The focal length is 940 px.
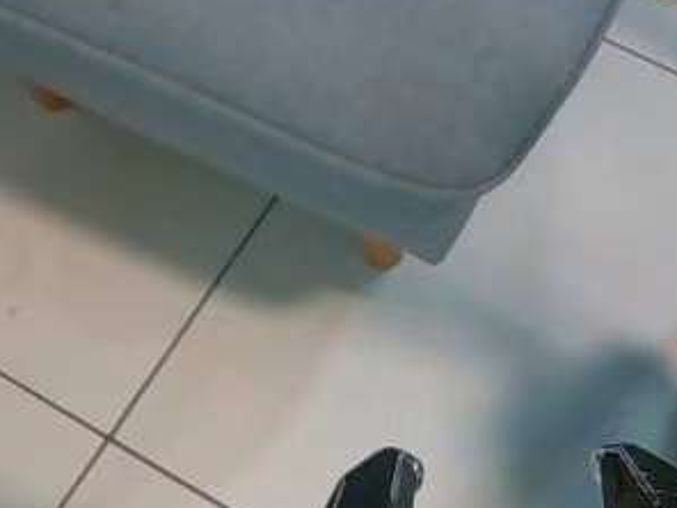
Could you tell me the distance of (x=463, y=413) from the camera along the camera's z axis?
0.79 metres

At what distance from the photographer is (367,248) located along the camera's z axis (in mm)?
839

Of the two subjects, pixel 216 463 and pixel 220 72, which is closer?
pixel 220 72

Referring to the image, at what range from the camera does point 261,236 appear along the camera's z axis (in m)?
0.87

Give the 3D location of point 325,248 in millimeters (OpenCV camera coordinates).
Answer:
(-10, -4, 860)

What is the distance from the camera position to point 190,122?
1.860 ft

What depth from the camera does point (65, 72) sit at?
595 millimetres

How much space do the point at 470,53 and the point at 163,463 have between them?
18.00 inches

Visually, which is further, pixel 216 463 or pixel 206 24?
pixel 216 463

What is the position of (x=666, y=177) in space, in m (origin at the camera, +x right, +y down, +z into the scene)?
(0.313, -0.074, 0.858)

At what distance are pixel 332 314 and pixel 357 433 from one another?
11.1 centimetres

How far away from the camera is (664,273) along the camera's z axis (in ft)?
2.71

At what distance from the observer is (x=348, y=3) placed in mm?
499

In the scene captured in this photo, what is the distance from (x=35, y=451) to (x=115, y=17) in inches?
16.44

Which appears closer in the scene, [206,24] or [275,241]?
[206,24]

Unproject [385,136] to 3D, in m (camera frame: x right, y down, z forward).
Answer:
(0.025, -0.062, 0.491)

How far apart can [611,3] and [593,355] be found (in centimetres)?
37.4

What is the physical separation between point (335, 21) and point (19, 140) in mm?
514

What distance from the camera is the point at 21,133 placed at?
3.009 feet

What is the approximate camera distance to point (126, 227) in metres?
0.87

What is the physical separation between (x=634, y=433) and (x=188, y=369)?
39.2cm
